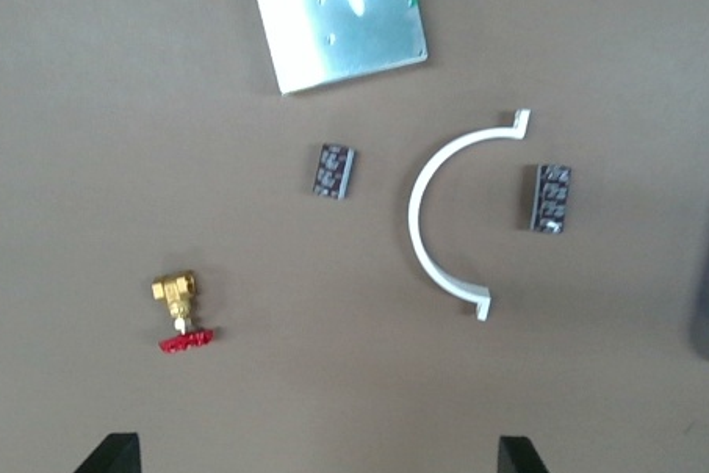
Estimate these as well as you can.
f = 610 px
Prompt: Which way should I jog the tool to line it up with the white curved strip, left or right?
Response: right

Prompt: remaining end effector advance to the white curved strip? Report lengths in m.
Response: approximately 0.415 m

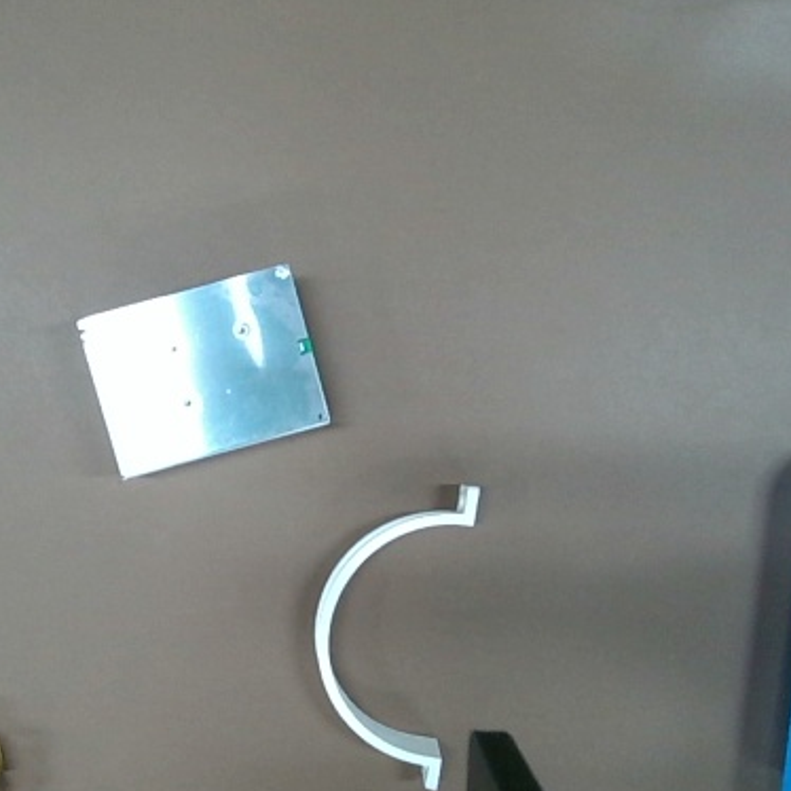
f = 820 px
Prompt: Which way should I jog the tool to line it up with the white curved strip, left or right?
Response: right

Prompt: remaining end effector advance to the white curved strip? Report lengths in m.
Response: approximately 0.357 m

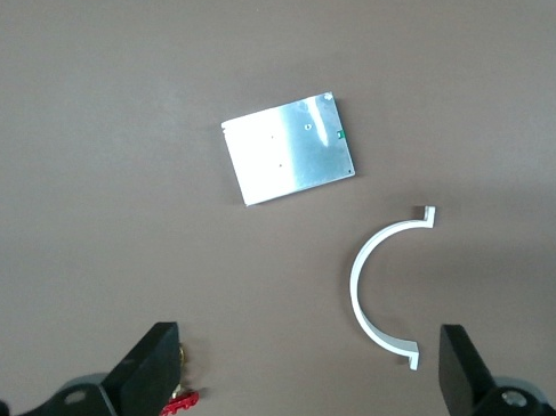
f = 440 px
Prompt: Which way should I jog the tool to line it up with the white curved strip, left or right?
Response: right

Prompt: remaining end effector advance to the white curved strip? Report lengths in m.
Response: approximately 0.358 m

